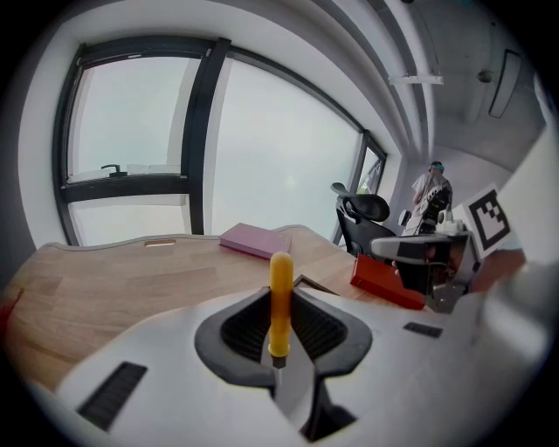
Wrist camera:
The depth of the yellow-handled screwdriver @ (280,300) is 10 centimeters.
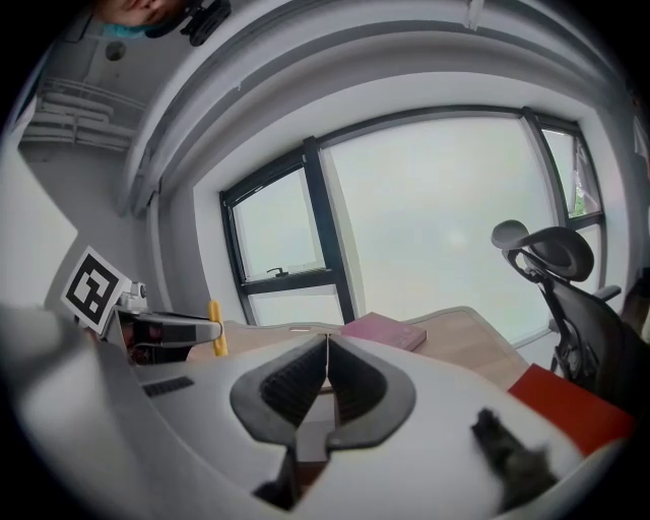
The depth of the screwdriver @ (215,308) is 17 centimeters.
